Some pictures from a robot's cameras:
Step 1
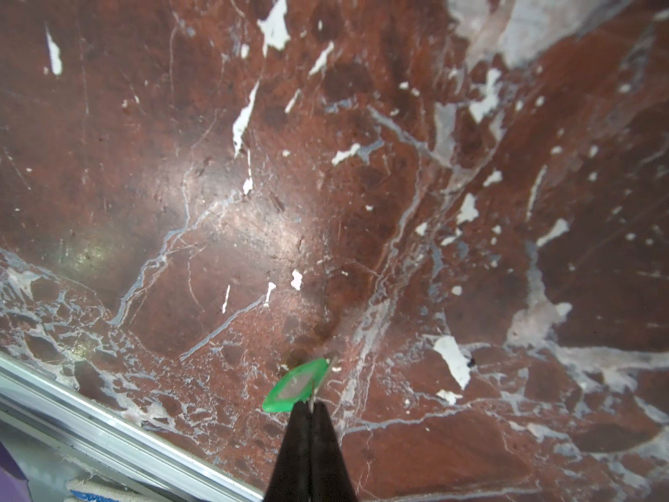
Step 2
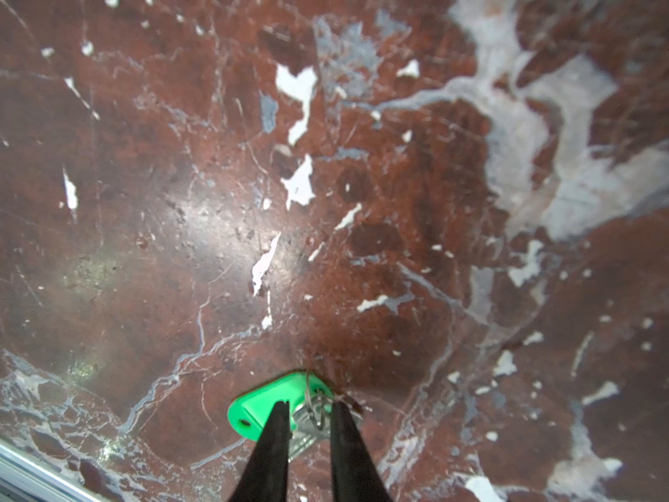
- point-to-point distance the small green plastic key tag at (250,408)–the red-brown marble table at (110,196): 0.092 metres
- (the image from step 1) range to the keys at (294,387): 0.125 metres
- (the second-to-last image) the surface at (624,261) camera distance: 0.103 metres
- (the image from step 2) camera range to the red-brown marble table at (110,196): 0.089 metres
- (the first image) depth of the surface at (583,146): 0.091 metres
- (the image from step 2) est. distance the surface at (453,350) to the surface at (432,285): 0.023 metres
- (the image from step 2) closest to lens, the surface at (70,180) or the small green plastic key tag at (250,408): the surface at (70,180)
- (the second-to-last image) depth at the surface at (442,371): 0.128 metres
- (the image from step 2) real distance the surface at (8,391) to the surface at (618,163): 0.267 metres
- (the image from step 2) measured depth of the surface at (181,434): 0.127 metres
